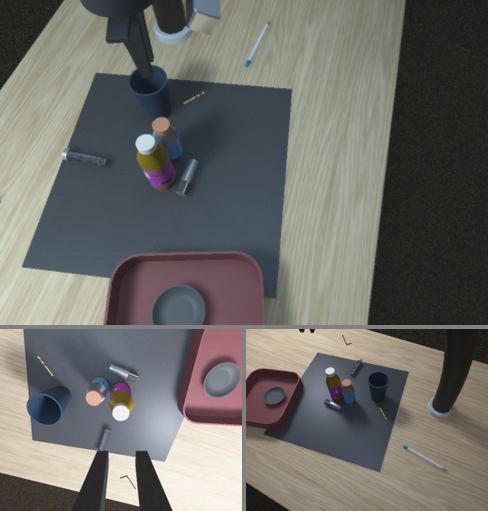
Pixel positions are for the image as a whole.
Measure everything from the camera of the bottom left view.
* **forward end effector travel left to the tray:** 30.6cm
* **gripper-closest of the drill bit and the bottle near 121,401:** the bottle
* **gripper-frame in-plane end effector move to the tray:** 20.6cm right, 3.7cm up
